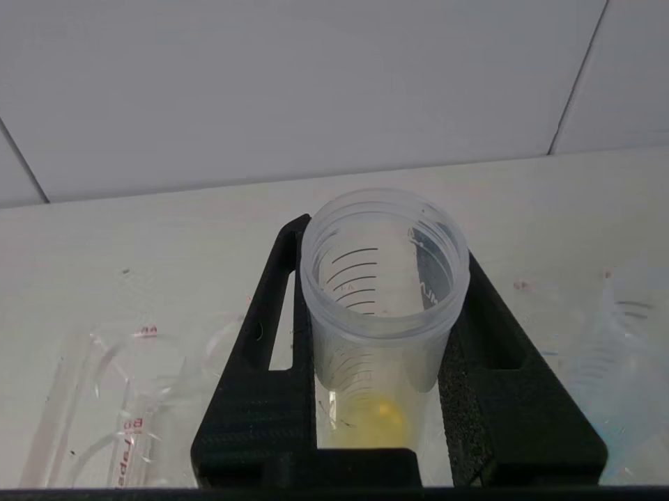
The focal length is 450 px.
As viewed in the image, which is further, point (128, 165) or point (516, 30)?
point (128, 165)

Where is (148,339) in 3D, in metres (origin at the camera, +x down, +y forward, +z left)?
(0.051, 0.253, 0.105)

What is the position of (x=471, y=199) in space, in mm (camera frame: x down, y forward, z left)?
(-38, 338, -103)

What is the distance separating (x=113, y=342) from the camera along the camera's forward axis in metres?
0.252

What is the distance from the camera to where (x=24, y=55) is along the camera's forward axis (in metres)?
0.265

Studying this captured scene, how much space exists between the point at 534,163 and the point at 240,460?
368 millimetres

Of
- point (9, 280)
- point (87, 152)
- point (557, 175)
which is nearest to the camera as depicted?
point (9, 280)

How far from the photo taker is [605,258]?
0.296m

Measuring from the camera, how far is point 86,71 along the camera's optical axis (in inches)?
10.89

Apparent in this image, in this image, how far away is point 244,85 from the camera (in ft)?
0.981

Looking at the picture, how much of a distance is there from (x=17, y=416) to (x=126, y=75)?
0.675ft

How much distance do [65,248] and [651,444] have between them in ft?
1.175

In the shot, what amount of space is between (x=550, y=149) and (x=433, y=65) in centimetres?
13.9

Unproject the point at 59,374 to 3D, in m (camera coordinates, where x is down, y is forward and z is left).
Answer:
(0.067, 0.238, 0.147)

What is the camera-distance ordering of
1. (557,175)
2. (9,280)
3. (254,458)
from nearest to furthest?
(254,458) < (9,280) < (557,175)

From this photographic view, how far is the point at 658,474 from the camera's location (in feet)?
0.669

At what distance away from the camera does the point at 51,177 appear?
32.4cm

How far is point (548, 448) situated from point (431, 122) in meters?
0.307

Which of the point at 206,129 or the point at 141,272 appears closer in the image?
the point at 141,272

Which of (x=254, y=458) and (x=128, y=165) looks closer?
(x=254, y=458)

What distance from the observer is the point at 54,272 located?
28.8 cm

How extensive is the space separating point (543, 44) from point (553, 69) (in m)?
0.024

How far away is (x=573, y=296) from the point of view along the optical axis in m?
0.275
